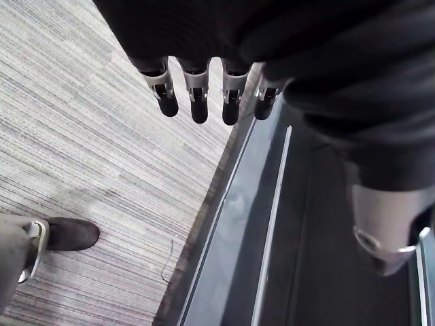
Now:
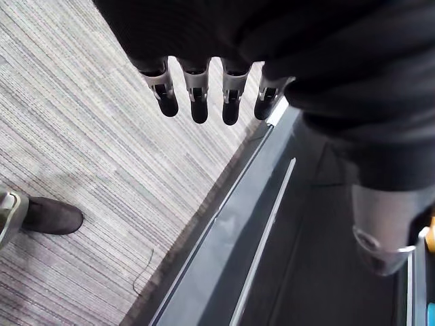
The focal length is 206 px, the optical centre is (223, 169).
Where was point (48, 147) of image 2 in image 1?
[50, 165]
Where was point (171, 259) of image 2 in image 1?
[191, 244]
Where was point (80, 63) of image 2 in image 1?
[59, 76]
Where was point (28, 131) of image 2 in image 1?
[27, 154]
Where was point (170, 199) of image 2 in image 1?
[177, 191]
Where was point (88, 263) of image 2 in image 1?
[115, 264]
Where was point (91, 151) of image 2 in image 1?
[91, 161]
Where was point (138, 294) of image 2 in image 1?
[168, 282]
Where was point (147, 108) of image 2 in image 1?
[135, 107]
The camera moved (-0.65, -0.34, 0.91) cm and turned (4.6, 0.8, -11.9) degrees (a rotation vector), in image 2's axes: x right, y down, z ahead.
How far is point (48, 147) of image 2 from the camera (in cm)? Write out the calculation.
In image 1: (50, 165)
Lens distortion: small
Corrected for the turn = (50, 165) rotated by (-4.6, -0.8, 11.9) degrees = (49, 145)
Parallax in y = 145 - 147 = -2 px, too small to triangulate
Depth: about 45.6 cm
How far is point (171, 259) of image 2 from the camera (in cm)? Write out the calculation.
In image 1: (191, 244)
Lens distortion: small
Corrected for the turn = (191, 244) rotated by (-4.6, -0.8, 11.9) degrees = (170, 255)
Parallax in y = 255 - 259 = -4 px, too small to triangulate
Depth: about 58.1 cm
